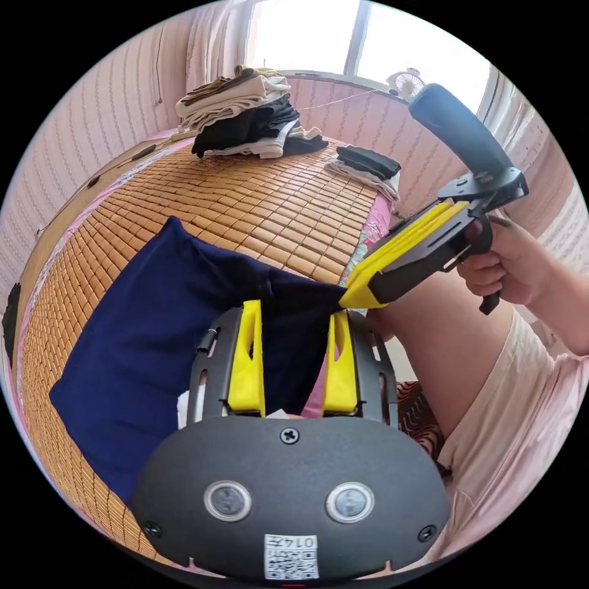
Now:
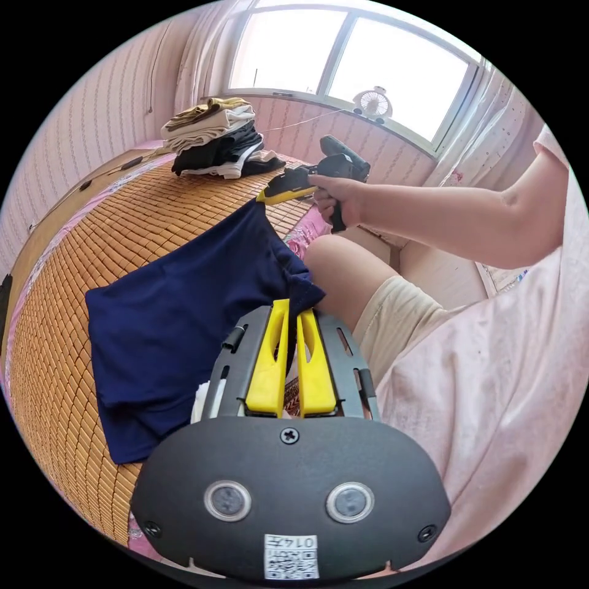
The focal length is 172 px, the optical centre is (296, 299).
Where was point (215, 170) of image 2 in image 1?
[247, 148]
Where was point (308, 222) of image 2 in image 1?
[378, 215]
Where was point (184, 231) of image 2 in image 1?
[218, 225]
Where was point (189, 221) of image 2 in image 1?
[224, 210]
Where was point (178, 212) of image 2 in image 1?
[206, 199]
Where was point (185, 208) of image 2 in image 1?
[215, 194]
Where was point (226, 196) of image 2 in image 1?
[267, 178]
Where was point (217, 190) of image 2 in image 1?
[254, 171]
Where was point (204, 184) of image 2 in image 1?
[235, 166]
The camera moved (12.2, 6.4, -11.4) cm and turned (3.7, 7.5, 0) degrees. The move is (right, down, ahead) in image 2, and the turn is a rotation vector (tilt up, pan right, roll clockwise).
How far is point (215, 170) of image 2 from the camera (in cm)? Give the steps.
Same point in image 1: (247, 148)
Lens distortion: too large to triangulate
Estimated depth ≈ 55.1 cm
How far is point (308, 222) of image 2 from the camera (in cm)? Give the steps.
Same point in image 1: (378, 215)
Lens distortion: too large to triangulate
Estimated depth ≈ 54.3 cm
